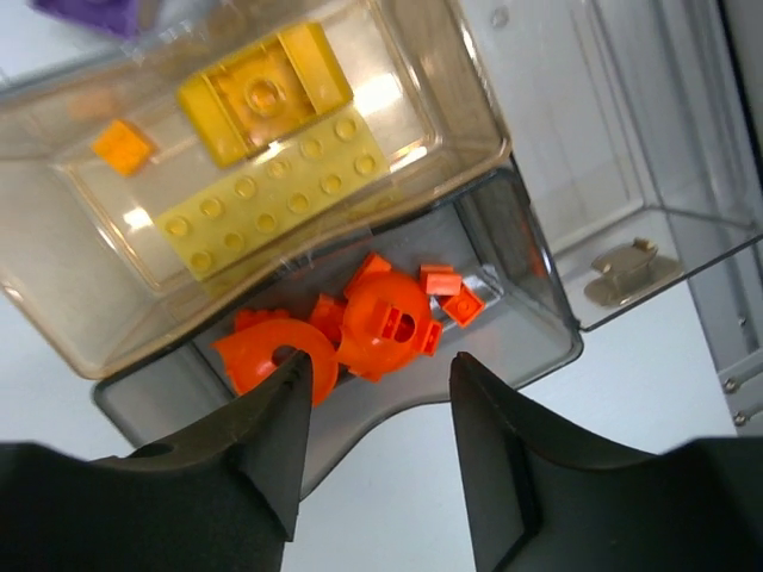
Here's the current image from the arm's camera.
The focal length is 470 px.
Does forward motion of 3.7 cm put the gripper's fingertips on the far side of the point level with the purple lego seen at (123, 18)?
no
In camera terms, the target is the yellow lego seen at (271, 88): what left/right, up/down and forward/back move should the purple lego seen at (123, 18) make to get there? In centimeters, please. Positive means left and down and forward.
[-4.5, +1.6, +1.9]
